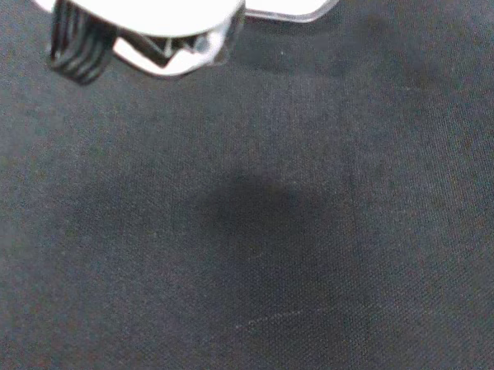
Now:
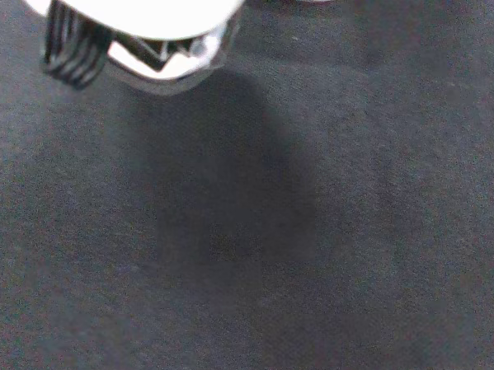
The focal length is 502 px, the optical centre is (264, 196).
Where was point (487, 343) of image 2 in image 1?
[420, 289]
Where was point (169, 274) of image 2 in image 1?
[181, 239]
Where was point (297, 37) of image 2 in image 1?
[283, 52]
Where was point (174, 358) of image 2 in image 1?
[185, 298]
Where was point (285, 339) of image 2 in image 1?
[267, 285]
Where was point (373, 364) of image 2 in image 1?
[331, 303]
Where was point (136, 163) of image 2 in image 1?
[155, 155]
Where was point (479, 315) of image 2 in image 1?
[415, 269]
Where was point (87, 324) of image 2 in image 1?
[121, 273]
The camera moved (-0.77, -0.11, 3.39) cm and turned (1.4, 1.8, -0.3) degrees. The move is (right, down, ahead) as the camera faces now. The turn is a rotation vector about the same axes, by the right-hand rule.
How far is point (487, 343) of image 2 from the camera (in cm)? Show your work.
Same point in image 1: (420, 289)
Lens distortion: small
Corrected for the turn = (420, 289) rotated by (-1.4, -1.8, 0.3) degrees = (403, 302)
Shift in x = 403 - 487 = -84 px
Pixels from centre = 403 - 264 = 139 px
Depth = (focal length × move right - pixels from centre × move ahead) / shift = (502 × (-0.77) - 139 × 3.39) / (-84) = (-386.54 - 471.21) / (-84) = -857.75 / (-84) = 10.2 cm
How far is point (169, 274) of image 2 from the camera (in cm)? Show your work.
Same point in image 1: (181, 239)
Lens distortion: small
Corrected for the turn = (181, 239) rotated by (-1.4, -1.8, 0.3) degrees = (164, 251)
Shift in y = 251 - 274 = -23 px
Pixels from centre = 251 - 196 = 55 px
Depth = (focal length × move down - pixels from centre × move ahead) / shift = (502 × (-0.11) - 55 × 3.39) / (-23) = (-55.22 - 186.45) / (-23) = -241.67 / (-23) = 10.5 cm
